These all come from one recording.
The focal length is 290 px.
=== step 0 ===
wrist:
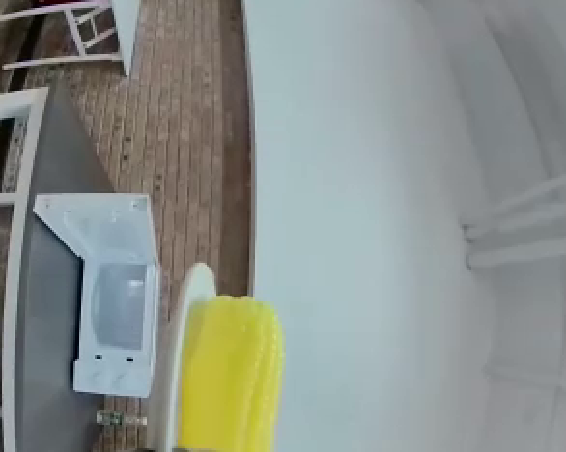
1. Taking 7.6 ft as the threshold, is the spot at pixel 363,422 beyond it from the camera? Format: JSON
{"estimate": false}
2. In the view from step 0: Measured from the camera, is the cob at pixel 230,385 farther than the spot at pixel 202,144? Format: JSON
{"estimate": false}
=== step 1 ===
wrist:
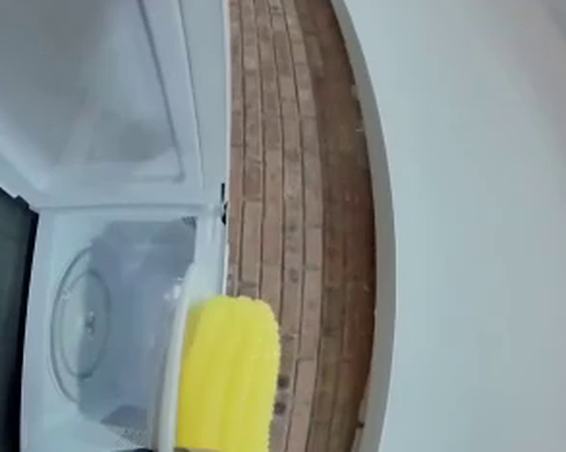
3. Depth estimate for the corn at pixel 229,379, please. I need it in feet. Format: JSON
{"estimate_ft": 0.4}
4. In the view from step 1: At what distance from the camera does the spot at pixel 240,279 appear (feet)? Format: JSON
{"estimate_ft": 2.6}
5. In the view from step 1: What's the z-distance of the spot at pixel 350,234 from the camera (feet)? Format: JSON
{"estimate_ft": 3.0}
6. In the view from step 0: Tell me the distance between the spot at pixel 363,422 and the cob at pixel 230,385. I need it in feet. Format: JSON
{"estimate_ft": 5.1}
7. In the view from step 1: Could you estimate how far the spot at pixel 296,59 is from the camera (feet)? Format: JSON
{"estimate_ft": 3.7}
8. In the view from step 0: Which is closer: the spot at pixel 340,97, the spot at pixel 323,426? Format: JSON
{"estimate": "spot at pixel 323,426"}
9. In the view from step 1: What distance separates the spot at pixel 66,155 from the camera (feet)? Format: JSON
{"estimate_ft": 0.7}
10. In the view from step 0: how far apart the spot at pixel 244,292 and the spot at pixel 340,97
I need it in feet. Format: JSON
{"estimate_ft": 4.1}
